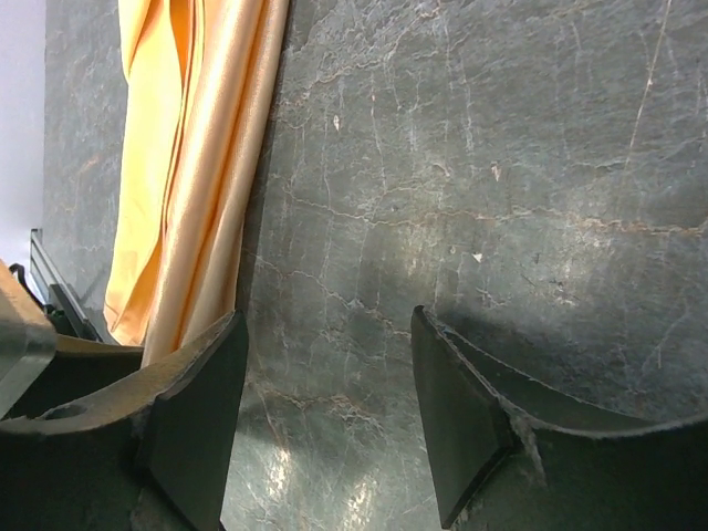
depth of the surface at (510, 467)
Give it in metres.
Close to 0.069 m.
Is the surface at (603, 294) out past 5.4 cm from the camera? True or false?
True.
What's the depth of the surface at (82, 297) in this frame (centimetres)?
The surface at (82, 297) sits about 50.0 cm away.
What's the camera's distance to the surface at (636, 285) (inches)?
The depth is 4.3 in.
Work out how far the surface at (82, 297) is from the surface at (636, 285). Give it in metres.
approx 0.529 m
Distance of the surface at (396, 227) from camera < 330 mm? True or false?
True.
